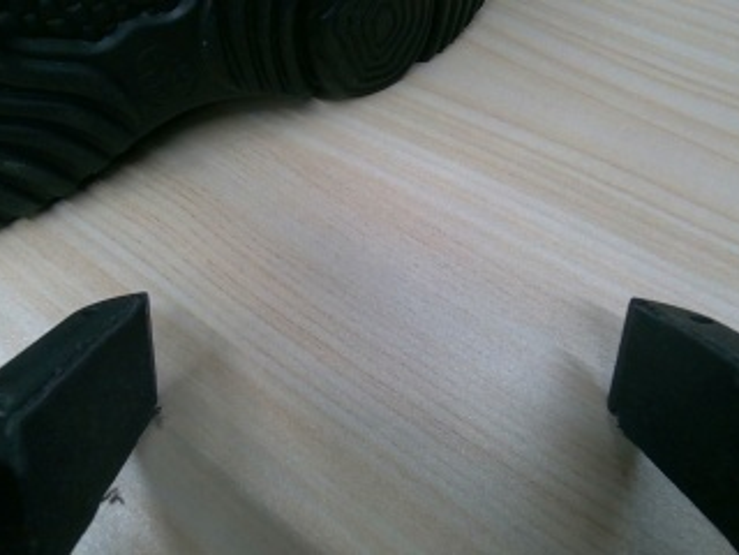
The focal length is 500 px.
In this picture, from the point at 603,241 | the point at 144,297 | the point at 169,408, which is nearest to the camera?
the point at 144,297

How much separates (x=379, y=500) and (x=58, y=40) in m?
0.104

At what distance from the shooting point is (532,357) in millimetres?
108

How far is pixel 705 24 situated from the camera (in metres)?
0.159

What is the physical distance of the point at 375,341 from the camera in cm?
10.7

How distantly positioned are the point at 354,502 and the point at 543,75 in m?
0.123

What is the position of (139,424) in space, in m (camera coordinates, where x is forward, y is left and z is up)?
(0.076, 0.036, -0.023)

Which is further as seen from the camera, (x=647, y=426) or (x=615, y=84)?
(x=615, y=84)

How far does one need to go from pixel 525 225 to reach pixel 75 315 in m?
0.097

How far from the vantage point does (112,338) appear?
0.067 meters

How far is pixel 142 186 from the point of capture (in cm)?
12.1

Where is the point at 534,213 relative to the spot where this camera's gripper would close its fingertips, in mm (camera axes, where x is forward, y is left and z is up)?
(11, -39, 22)

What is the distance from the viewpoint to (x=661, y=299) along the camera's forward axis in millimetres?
116

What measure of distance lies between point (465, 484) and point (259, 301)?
5.5cm

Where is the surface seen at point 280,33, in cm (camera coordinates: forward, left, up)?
(10.9, 2.0, 5.3)

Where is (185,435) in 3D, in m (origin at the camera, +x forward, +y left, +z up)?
(0.096, 0.036, -0.031)

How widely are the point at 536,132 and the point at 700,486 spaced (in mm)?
92

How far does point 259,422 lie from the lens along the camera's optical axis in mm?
98

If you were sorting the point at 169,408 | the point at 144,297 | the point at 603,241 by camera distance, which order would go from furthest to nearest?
the point at 603,241, the point at 169,408, the point at 144,297

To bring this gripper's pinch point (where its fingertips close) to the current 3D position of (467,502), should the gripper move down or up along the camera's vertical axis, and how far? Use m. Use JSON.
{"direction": "down", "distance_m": 0.035}

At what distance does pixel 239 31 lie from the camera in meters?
0.104

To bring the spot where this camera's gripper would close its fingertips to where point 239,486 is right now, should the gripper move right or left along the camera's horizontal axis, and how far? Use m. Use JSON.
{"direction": "left", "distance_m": 0.025}

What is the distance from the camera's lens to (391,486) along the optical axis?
9.4 cm

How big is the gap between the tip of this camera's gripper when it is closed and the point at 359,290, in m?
0.005

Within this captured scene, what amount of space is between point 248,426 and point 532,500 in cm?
5.5

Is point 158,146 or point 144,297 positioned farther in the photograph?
point 158,146
